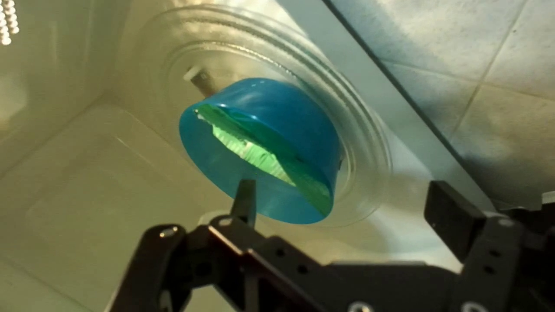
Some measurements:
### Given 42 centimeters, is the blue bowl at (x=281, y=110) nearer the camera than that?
yes

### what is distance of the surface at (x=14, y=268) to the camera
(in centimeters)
28.5 centimeters

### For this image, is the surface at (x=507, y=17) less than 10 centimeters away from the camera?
no

